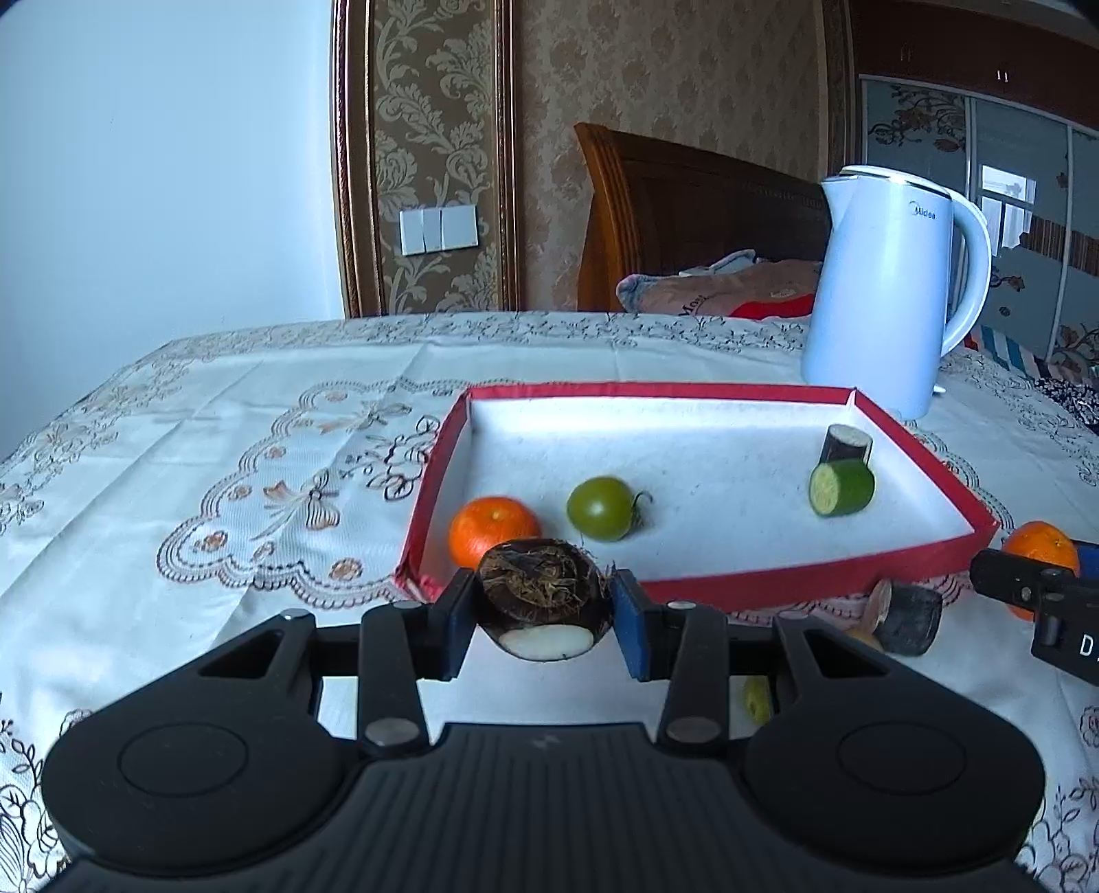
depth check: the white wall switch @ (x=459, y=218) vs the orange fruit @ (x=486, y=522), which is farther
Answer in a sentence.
As for the white wall switch @ (x=459, y=218) and the orange fruit @ (x=486, y=522), the farther away is the white wall switch.
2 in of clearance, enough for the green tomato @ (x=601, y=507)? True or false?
True.
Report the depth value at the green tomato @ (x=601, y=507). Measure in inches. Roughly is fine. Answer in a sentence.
From where the picture was taken, the green tomato @ (x=601, y=507) is about 10 in away.
